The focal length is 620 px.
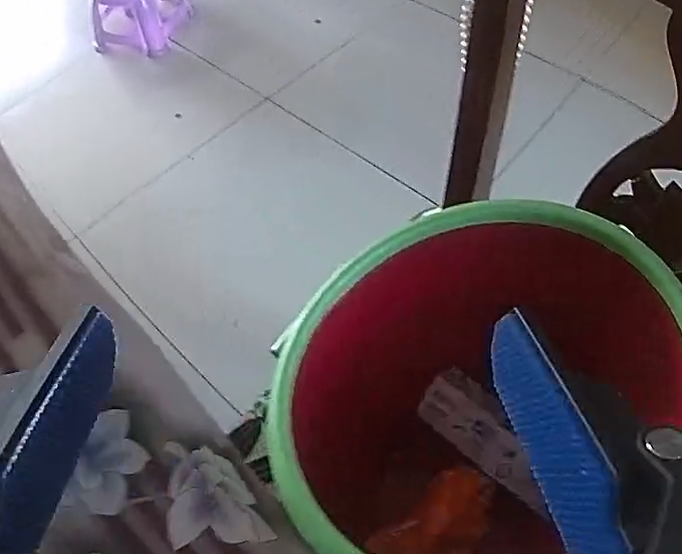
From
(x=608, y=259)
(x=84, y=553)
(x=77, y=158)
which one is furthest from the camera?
(x=77, y=158)

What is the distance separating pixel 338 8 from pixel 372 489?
1567mm

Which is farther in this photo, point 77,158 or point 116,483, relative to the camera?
point 77,158

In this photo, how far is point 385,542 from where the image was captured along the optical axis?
1.421ft

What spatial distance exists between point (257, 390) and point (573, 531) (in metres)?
1.04

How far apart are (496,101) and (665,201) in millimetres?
140

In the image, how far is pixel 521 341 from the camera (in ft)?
0.36

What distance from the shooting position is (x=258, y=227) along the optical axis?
128.6cm

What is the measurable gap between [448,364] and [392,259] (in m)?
0.14

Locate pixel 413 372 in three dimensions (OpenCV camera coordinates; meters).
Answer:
(0.055, 0.073, 0.464)

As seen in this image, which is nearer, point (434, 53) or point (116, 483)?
point (116, 483)

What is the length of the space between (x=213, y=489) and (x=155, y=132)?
133.3 cm

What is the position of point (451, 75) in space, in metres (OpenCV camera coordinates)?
(0.289, -0.507, 1.509)

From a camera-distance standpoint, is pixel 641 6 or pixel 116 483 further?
pixel 641 6

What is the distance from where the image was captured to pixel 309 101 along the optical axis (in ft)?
4.87

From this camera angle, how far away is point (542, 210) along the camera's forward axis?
1.194 ft

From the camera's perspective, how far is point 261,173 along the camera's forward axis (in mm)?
1367

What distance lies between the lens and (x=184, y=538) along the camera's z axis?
262 millimetres

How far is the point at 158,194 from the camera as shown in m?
1.35

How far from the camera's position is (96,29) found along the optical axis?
1.61 meters

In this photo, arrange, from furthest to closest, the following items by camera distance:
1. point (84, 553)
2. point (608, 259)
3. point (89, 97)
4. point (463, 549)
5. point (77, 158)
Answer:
point (89, 97)
point (77, 158)
point (463, 549)
point (608, 259)
point (84, 553)

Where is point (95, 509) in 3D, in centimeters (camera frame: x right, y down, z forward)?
(-11.6, 11.8, 27.2)

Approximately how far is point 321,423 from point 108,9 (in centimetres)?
162.7
